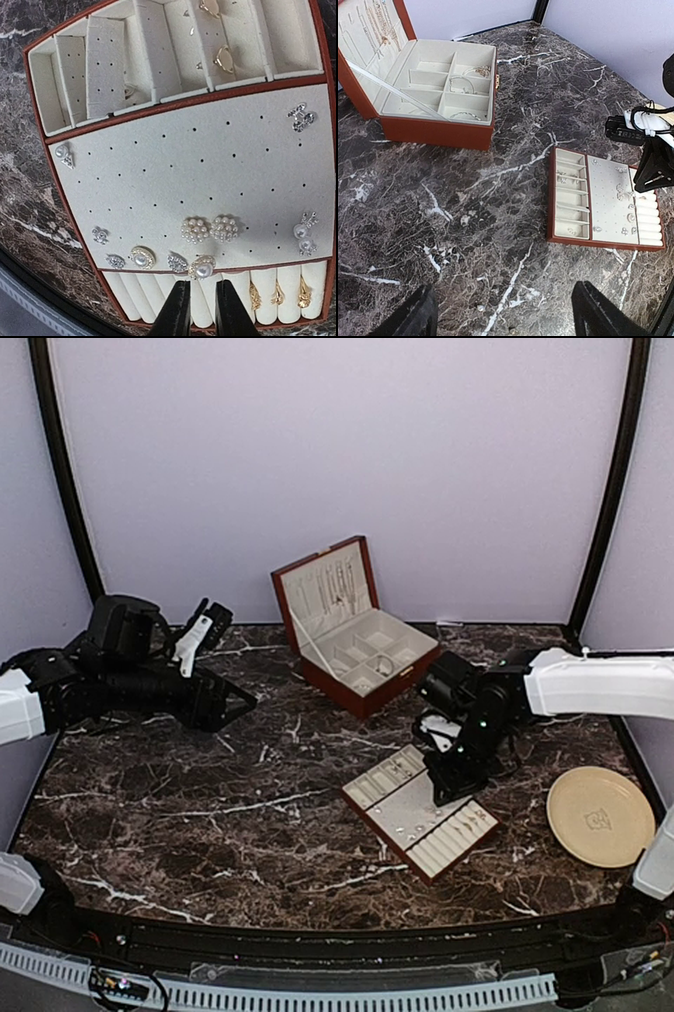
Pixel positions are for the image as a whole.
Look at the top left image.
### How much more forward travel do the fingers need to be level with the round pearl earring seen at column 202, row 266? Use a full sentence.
The approach depth from the fingertips to the round pearl earring seen at column 202, row 266 is about 17 mm.

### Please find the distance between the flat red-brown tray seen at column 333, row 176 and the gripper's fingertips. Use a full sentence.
Measured at the fingertips, my distance to the flat red-brown tray seen at column 333, row 176 is 76 mm.

